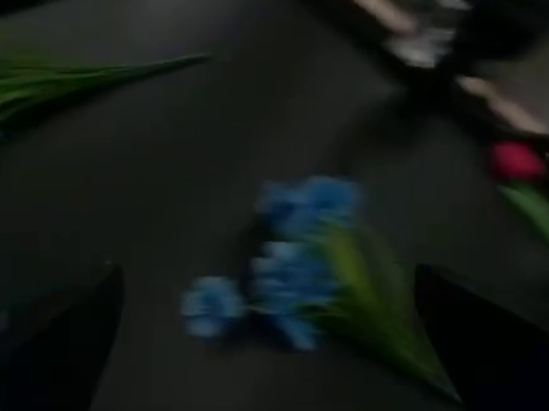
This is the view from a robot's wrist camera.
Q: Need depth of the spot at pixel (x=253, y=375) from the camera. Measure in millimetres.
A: It's 261 mm away.
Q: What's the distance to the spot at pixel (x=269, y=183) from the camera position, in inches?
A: Roughly 14.2 in.
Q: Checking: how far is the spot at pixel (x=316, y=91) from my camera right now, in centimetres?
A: 47.5 cm from the camera.
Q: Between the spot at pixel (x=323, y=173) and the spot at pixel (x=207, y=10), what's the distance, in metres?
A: About 0.237 m apart.
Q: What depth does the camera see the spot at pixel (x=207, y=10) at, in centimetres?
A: Approximately 46.4 cm.
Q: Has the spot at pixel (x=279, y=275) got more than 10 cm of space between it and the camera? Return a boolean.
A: true
